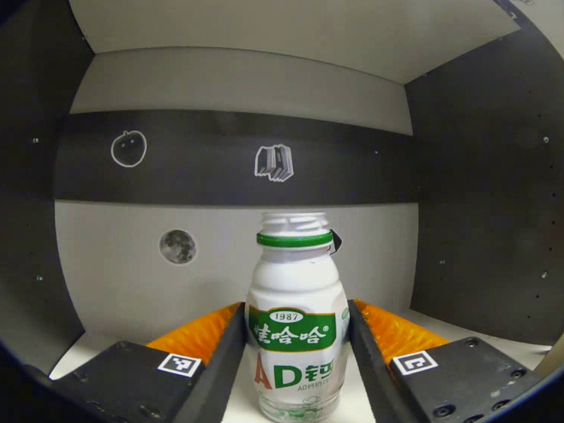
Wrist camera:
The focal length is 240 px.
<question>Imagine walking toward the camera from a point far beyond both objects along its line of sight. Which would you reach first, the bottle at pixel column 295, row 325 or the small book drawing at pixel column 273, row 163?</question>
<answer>the small book drawing</answer>
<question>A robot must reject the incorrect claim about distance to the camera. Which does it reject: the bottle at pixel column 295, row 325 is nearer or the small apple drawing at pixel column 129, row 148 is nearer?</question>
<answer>the small apple drawing is nearer</answer>
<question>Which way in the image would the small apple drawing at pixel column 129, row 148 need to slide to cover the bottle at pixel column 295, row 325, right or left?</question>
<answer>right</answer>
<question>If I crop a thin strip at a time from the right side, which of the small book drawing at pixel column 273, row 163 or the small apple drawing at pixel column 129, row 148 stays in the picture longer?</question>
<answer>the small apple drawing</answer>
